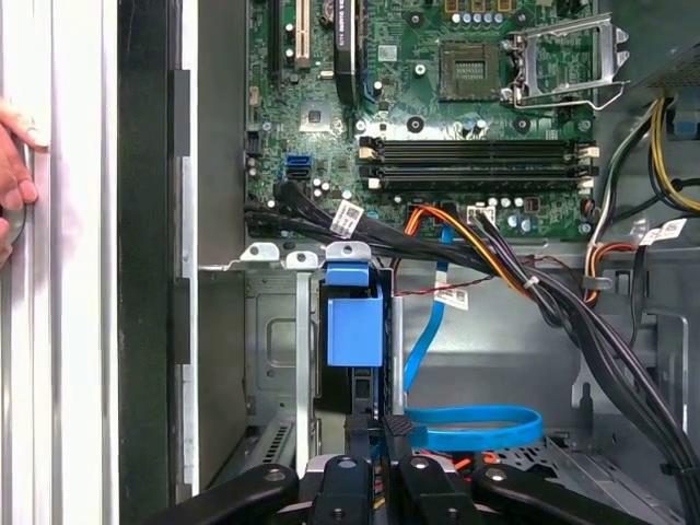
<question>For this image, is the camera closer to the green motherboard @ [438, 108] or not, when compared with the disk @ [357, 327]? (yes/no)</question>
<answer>No.</answer>
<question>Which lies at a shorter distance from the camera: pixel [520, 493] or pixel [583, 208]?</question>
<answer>That's pixel [520, 493].</answer>
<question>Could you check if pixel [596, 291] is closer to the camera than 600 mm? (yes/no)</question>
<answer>Yes.</answer>
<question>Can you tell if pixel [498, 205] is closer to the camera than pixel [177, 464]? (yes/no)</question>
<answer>No.</answer>
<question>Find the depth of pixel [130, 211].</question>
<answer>About 154 mm from the camera.</answer>
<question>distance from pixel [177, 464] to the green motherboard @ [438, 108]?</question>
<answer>Straight line: 270 mm.</answer>
